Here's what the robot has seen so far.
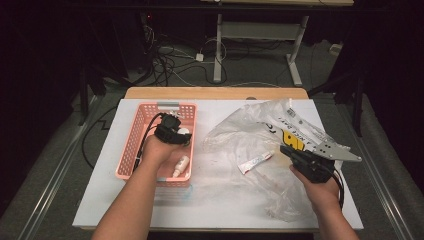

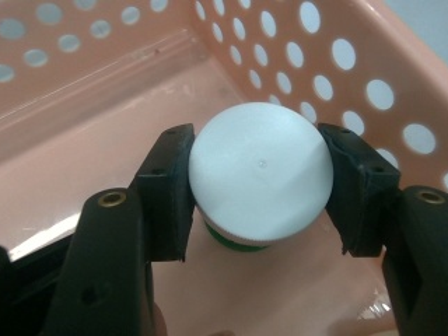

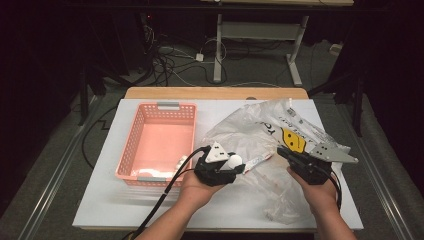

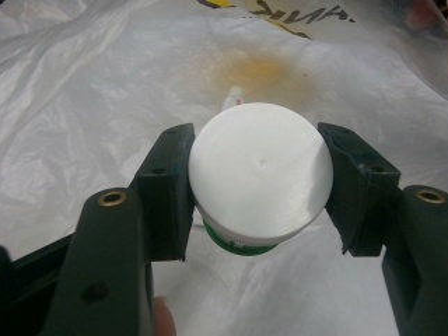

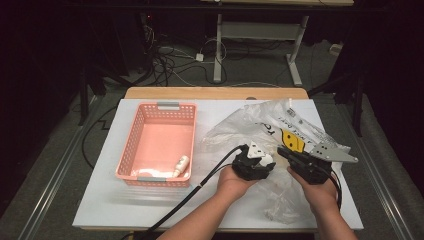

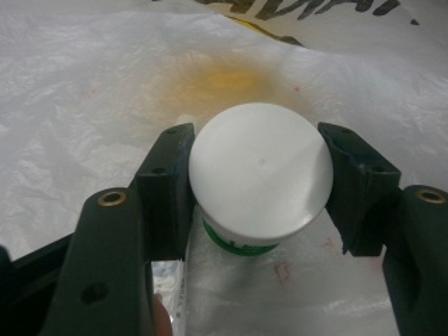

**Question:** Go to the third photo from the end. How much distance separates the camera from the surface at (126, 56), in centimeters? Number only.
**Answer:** 30.9

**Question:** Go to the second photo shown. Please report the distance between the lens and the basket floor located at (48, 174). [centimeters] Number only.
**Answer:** 13.9

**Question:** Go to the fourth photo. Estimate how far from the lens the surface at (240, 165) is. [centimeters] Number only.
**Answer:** 9.4

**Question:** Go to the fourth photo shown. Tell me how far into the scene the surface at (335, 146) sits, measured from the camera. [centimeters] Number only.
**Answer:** 9.4

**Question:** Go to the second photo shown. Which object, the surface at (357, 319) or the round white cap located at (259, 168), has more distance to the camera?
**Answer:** surface at (357, 319)

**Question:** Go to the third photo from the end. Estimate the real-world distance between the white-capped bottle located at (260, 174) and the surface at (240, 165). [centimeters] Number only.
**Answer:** 0.7

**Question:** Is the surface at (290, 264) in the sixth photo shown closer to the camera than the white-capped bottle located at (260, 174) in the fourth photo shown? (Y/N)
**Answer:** N

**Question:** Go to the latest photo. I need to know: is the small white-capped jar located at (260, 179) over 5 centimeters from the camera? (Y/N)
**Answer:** Y

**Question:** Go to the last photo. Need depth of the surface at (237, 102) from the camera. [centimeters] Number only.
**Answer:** 20.0

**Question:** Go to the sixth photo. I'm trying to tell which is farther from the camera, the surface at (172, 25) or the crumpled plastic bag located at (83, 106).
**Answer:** surface at (172, 25)

